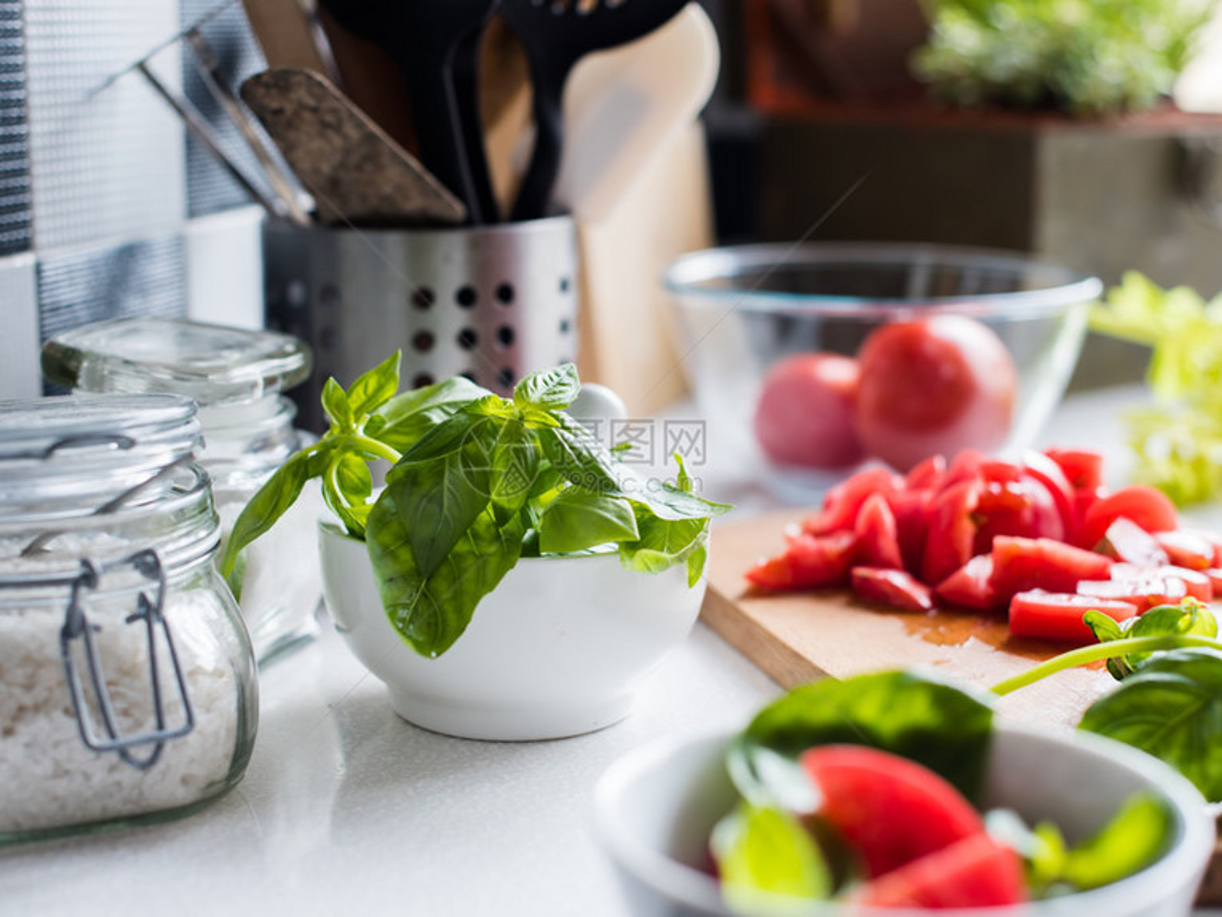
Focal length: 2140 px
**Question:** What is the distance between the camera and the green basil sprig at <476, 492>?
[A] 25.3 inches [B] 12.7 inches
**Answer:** [A]

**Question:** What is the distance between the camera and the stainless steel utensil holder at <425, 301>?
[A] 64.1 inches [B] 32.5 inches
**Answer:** [B]

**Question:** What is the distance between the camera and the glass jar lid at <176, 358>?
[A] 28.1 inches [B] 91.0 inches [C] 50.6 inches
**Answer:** [A]

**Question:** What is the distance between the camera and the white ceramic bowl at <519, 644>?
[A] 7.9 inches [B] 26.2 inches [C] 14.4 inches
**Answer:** [B]

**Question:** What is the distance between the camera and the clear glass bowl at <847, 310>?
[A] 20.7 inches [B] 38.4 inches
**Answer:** [B]

